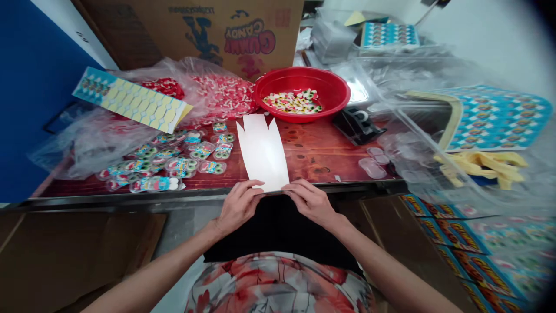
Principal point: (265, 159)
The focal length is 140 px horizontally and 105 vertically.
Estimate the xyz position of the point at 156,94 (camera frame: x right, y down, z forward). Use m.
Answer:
(-0.272, -0.217, 0.341)

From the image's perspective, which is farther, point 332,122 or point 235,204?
point 332,122

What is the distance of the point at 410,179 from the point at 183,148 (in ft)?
2.108

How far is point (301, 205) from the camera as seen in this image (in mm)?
269

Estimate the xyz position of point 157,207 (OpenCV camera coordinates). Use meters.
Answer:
(-0.708, 0.411, 0.890)

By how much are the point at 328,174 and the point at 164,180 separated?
44.1 cm

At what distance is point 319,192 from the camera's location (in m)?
0.263

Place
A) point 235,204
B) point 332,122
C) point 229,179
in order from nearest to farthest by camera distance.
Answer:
point 235,204 → point 229,179 → point 332,122

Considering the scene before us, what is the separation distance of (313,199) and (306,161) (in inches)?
7.47

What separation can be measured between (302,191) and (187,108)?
1.263ft

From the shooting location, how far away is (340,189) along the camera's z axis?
2.289 ft

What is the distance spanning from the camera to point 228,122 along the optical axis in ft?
1.588

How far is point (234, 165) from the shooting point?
396 millimetres

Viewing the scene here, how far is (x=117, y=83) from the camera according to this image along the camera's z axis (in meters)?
0.351

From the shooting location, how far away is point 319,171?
39.4 cm

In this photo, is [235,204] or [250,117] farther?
[250,117]

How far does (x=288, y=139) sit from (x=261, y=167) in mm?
161

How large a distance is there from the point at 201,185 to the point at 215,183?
0.036m

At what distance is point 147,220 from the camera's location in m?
0.852

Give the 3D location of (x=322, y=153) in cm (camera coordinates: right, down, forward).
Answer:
(17.9, -2.9, 42.5)

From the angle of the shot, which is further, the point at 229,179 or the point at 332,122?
the point at 332,122

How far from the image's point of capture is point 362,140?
0.413m

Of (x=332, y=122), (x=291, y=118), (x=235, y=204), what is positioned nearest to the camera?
(x=235, y=204)
